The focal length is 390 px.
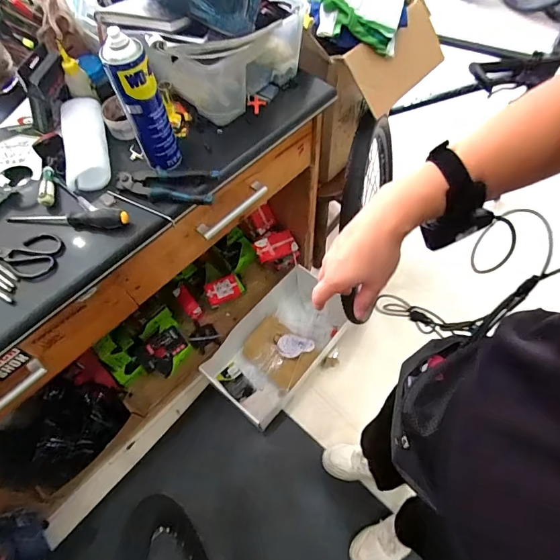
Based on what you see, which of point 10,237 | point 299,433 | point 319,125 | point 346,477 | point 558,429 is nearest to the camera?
point 558,429

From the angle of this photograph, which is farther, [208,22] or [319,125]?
[319,125]

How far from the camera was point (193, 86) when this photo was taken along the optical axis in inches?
30.97

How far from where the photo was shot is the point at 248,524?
49.60 inches

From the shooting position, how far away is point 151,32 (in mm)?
661

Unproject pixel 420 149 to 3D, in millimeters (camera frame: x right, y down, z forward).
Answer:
(647, -601, 1812)

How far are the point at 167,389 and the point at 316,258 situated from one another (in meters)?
0.720

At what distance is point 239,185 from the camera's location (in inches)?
34.63

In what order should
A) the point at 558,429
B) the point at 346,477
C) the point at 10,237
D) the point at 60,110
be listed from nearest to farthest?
the point at 558,429, the point at 10,237, the point at 60,110, the point at 346,477

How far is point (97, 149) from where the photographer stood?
0.722m

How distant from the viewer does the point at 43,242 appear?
26.79 inches

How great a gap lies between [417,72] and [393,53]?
0.118 meters

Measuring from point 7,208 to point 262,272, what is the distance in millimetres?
859

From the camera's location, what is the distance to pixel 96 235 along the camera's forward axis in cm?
68.9

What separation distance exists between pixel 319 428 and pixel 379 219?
108.9 cm

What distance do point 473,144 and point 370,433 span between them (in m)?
0.643

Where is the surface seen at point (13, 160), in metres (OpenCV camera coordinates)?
(-0.513, -0.229, 0.758)

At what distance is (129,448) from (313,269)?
927 millimetres

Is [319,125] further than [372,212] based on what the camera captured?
Yes

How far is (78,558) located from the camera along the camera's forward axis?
1166 millimetres

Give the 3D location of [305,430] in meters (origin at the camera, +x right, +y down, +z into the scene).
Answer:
(0.086, 0.512, 1.338)

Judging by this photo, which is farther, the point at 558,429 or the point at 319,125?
the point at 319,125

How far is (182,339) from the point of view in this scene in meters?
1.346
